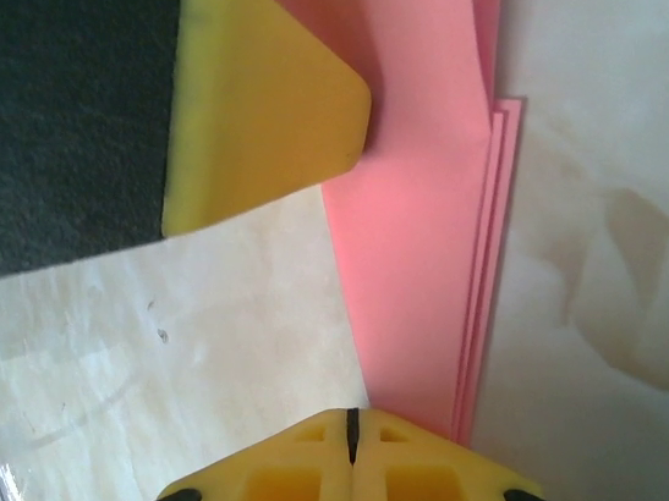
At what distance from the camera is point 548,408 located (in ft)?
0.239

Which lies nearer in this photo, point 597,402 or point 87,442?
point 597,402

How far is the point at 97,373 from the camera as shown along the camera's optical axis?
0.168 meters

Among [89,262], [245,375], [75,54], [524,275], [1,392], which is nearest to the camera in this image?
[75,54]

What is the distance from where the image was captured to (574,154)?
0.068m

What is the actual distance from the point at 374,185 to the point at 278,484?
53mm

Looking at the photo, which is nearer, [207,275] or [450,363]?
[450,363]

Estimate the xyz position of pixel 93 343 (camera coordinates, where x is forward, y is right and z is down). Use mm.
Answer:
(168, -83, 32)

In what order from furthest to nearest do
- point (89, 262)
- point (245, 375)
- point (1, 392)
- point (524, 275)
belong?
1. point (1, 392)
2. point (89, 262)
3. point (245, 375)
4. point (524, 275)

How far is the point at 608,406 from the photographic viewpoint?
0.067 m

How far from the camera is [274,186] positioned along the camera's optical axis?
70 mm

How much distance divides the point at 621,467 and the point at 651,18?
0.062 m

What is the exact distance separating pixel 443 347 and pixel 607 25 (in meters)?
0.055

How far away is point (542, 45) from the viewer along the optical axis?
2.73 inches

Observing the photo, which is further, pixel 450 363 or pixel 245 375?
pixel 245 375

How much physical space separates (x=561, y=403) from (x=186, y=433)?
0.104 metres

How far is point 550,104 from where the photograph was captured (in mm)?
69

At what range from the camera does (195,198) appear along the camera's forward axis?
2.42 inches

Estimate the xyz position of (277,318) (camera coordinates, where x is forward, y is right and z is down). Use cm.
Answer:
(10.9, -1.3, 1.5)

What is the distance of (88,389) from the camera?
0.570 ft

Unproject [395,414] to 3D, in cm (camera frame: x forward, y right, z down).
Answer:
(9.1, 1.2, 3.1)

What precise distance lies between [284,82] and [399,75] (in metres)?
0.027

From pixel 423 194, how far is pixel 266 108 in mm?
32
